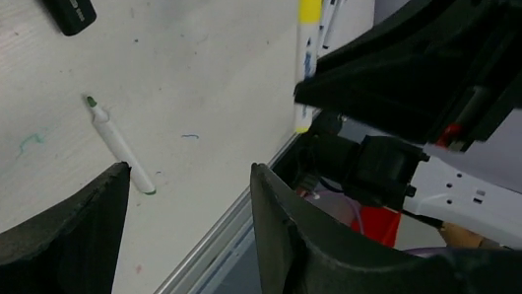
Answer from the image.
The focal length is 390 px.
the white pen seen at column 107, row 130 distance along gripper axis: 8.4 centimetres
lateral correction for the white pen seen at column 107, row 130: left
